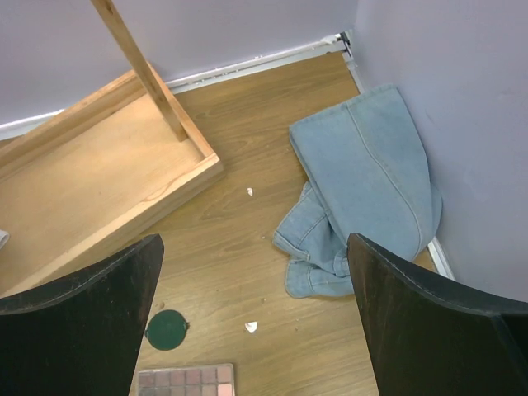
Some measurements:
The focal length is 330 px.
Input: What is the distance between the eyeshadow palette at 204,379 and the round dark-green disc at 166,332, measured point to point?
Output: 8.2 cm.
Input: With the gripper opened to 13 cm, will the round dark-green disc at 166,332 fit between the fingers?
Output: Yes.
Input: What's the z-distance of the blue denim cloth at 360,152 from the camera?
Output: 47.1 cm.
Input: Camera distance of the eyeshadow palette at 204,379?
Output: 42.3 cm.
